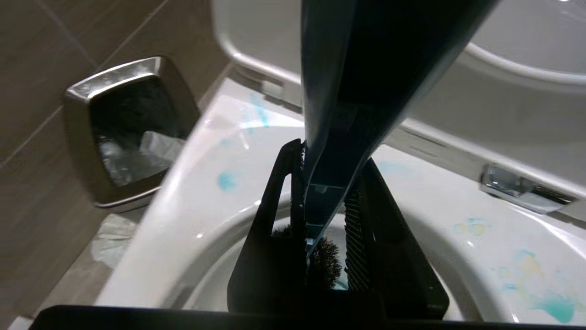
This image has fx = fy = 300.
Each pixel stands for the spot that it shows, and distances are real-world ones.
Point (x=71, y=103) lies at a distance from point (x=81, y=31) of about 11.1 cm.
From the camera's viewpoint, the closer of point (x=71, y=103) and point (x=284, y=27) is point (x=284, y=27).
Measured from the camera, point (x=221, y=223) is 23.9 cm away.
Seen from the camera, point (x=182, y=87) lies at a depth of 44.7 cm.
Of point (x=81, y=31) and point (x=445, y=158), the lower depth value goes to point (x=445, y=158).
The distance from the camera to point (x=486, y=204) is 22.9 cm.
